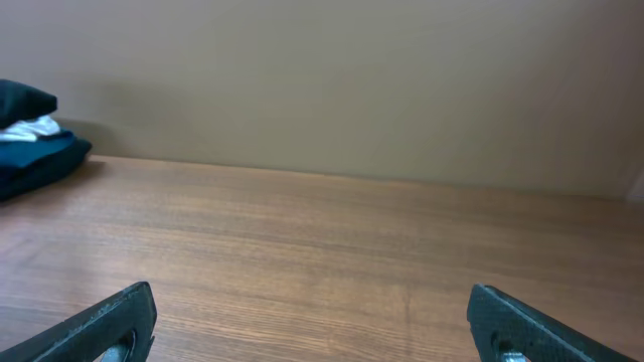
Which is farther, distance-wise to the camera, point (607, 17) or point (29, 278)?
point (607, 17)

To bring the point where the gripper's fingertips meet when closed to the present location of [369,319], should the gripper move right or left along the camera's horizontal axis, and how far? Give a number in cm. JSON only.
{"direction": "right", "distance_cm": 5.1}

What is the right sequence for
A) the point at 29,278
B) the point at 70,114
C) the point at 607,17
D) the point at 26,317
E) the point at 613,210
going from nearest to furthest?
the point at 26,317 → the point at 29,278 → the point at 607,17 → the point at 613,210 → the point at 70,114

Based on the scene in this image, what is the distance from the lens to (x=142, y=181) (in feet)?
1.905

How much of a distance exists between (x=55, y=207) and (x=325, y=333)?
0.459 metres

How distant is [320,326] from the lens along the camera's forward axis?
315 millimetres

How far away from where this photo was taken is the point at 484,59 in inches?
20.47

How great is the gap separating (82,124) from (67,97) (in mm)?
55

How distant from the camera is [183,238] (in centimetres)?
43.3

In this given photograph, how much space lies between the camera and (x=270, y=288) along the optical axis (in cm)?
35.9

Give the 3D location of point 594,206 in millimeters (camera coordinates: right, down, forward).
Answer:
(478, 46, 560)

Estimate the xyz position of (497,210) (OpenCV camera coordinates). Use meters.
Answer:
(0.295, 0.051, 0.536)

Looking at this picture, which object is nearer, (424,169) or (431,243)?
(431,243)

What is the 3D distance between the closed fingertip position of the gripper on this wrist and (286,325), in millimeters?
247

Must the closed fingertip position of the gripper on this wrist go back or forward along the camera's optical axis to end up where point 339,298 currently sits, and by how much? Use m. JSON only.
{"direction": "forward", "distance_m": 0.254}

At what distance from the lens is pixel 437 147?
59.4 cm

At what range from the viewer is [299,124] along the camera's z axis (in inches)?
23.75

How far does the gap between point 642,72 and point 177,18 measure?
748mm

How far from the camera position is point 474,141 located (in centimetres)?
58.1

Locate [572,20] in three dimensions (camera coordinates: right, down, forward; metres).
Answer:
(0.379, -0.239, 0.483)

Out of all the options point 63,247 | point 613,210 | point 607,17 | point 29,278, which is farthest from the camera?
point 613,210

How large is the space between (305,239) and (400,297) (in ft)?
0.480

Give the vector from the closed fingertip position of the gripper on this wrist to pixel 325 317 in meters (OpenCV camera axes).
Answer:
(0.007, 0.103, 0.231)

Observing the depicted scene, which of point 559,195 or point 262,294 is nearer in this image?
point 262,294

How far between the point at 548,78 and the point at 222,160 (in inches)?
23.36

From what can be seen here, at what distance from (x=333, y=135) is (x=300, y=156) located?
3.06 inches

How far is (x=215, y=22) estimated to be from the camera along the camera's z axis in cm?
53.8
